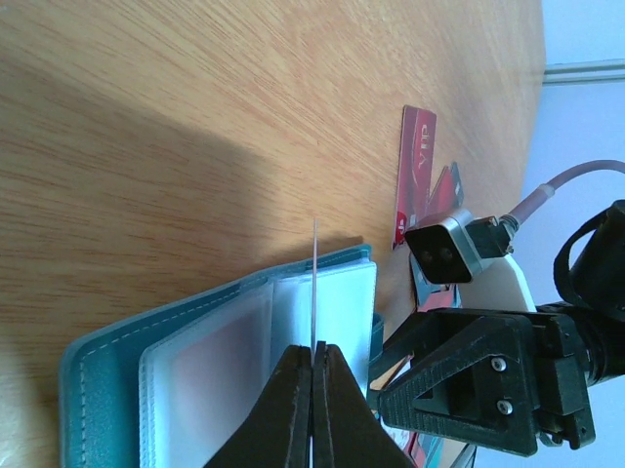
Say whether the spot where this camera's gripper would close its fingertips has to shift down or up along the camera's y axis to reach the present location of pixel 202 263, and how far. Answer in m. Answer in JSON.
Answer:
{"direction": "up", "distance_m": 0.023}

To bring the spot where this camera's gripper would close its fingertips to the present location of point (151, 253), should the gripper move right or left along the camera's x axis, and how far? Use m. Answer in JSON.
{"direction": "left", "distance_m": 0.046}

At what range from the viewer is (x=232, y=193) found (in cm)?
13.0

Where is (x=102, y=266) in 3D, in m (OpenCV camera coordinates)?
(-0.053, 0.009, 0.098)

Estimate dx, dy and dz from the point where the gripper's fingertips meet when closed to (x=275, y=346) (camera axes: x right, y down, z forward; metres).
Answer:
(-0.013, 0.010, 0.049)

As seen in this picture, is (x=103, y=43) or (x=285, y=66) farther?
(x=285, y=66)

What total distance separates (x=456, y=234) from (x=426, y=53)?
0.121 m

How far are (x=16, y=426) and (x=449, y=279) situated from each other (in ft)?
0.709

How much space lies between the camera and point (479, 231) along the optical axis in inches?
8.37

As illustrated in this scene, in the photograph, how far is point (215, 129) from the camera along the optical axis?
120 mm

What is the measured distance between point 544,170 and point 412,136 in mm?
598

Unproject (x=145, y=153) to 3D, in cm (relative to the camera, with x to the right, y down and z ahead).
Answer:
(-4.4, -2.1, 10.2)

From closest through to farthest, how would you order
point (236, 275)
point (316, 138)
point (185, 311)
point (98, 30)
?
point (98, 30)
point (185, 311)
point (236, 275)
point (316, 138)

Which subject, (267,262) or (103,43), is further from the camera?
(267,262)

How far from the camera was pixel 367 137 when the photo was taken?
0.200 meters

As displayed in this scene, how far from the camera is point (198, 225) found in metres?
0.121

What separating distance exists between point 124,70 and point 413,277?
0.244 meters

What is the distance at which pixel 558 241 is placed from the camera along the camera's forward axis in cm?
68.0

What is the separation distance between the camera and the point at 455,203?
341mm

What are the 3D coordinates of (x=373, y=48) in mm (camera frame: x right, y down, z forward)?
(32, -92, 191)

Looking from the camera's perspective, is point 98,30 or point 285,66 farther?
point 285,66

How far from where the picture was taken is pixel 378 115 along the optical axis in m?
0.205

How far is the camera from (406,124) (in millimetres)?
234

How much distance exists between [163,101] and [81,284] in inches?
2.06

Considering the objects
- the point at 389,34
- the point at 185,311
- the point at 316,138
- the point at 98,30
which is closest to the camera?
the point at 98,30

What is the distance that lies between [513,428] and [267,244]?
15.0cm

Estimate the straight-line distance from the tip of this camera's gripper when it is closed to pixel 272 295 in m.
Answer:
0.050
